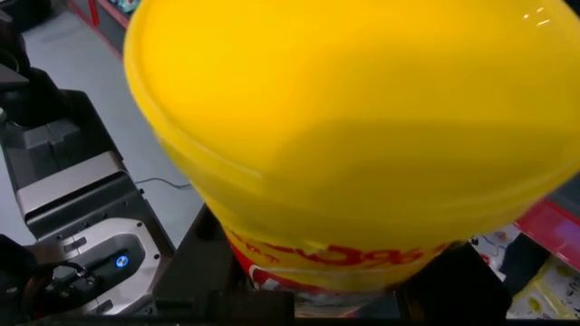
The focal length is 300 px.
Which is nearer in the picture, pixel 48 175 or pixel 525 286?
pixel 48 175

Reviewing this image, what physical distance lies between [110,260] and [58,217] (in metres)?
0.10

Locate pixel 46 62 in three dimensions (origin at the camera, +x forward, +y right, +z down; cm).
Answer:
(186.3, -151.3, -63.0)

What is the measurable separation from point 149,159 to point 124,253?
1.15 meters

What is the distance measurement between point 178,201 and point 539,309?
125.8 cm

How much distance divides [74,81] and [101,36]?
1.408ft

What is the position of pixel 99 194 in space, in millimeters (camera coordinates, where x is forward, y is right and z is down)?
(465, -296, 48)

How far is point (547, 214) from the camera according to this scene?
0.28 meters

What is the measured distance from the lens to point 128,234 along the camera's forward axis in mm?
437

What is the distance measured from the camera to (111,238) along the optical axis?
42.7 cm

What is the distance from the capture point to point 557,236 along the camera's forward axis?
27.4 centimetres

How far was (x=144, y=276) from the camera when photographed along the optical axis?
0.40 m

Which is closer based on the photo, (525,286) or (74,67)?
(525,286)

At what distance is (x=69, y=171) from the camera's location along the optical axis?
0.47 metres

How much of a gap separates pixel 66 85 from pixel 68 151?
1652mm

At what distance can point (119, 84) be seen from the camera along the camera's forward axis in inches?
69.53

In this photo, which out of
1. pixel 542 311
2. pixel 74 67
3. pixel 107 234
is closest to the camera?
pixel 107 234

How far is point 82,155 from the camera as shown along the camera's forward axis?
1.609ft

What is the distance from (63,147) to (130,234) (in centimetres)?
20.0

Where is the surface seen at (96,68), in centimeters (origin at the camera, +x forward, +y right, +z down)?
(184.2, -119.1, -58.9)

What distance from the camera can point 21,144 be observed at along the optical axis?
1.577ft

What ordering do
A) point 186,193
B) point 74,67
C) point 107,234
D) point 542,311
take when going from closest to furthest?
point 107,234 → point 542,311 → point 186,193 → point 74,67
